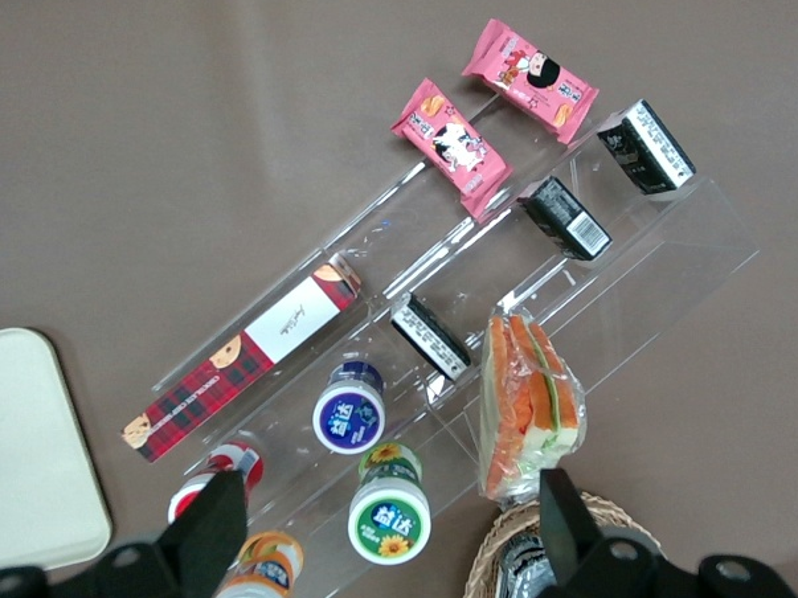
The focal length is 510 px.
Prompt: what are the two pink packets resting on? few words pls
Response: the clear plastic rack

Prompt: gripper pushed 5 inches where it points... still short of the sandwich near (530, 400)?
Response: yep

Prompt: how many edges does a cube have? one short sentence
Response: A cube has 12 edges.

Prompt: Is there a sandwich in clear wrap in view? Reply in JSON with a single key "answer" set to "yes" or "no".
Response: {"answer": "yes"}

Prompt: What move in the plane at right angles to the fingers makes the tool tip face the green-lidded jar near (389, 523) head-on (inches)?
Response: 0.7 inches left, 4.6 inches down

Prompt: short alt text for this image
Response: Assorted packaged snacks on a clear display rack

